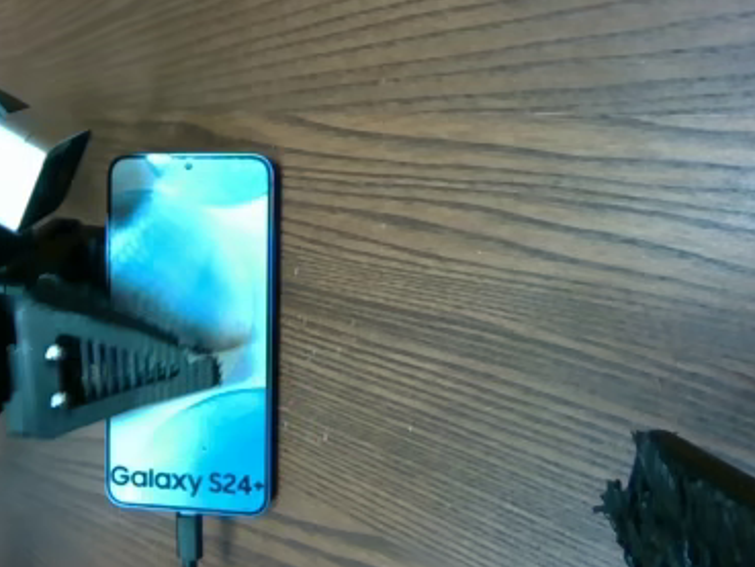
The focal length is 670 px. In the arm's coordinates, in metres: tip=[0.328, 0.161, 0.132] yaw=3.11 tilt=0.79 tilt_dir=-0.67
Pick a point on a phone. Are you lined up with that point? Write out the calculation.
Phone: at (191, 207)
Where the gripper would land if lowered straight down: (600, 335)
Error right in the image ≈ -0.163 m
Error up in the image ≈ 0.042 m
Image right, in the arm's axes = (cos(yaw), sin(yaw)) = (cos(3.11), sin(3.11)) = (-1.000, 0.032)
Image up, in the arm's axes = (-sin(yaw), cos(yaw)) = (-0.032, -1.000)
Move = error right * image right + error up * image up = -0.163 * (-1.000, 0.032) + 0.042 * (-0.032, -1.000) = (0.162, -0.047) m
Goal = tip + move = (0.328, 0.161) + (0.162, -0.047) = (0.490, 0.114) m
Length of the move = sqrt(0.162^2 + (-0.047)^2) = 0.169 m
Lined up (within 0.02 m)? 0.169 >= 0.02, so no
